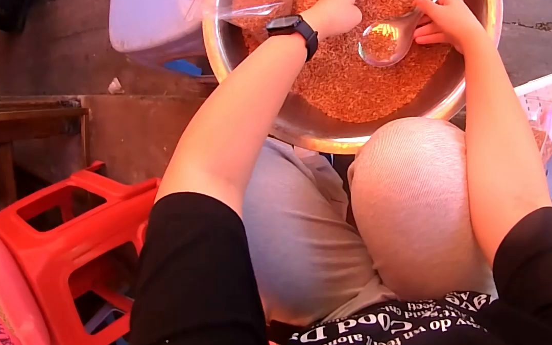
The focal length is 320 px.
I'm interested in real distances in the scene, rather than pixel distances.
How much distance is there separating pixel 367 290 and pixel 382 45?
343mm

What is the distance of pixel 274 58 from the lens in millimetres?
284

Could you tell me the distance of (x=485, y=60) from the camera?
0.864 ft

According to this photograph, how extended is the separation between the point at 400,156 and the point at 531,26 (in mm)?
762

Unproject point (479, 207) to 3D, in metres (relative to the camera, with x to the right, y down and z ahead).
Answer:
(0.176, 0.037, 0.236)

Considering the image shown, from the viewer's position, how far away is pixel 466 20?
28.2 cm

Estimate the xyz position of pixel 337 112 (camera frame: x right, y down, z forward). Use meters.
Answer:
(0.090, -0.090, 0.454)

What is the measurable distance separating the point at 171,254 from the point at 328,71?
0.351 meters

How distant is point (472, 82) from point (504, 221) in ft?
0.533

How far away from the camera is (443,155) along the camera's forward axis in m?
0.249

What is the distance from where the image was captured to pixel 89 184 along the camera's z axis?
696 mm

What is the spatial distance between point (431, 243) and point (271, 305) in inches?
8.46

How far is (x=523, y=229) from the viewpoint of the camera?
182 millimetres

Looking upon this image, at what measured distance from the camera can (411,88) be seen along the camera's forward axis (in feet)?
1.393

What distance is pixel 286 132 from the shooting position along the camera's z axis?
0.412 metres

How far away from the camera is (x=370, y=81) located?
0.430m

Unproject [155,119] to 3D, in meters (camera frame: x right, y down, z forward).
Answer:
(-0.322, -0.123, 0.774)
